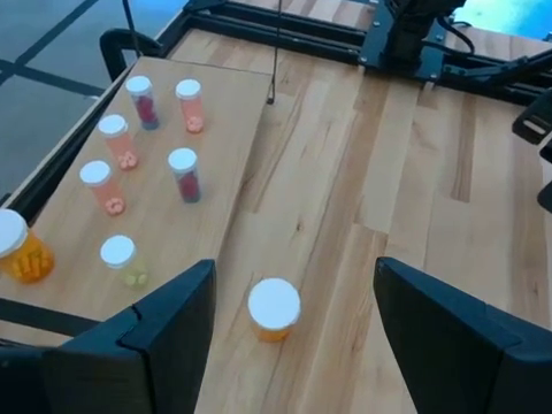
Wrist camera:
> vertical distance from gripper axis to the orange bottle (tool frame)?
down 13.2cm
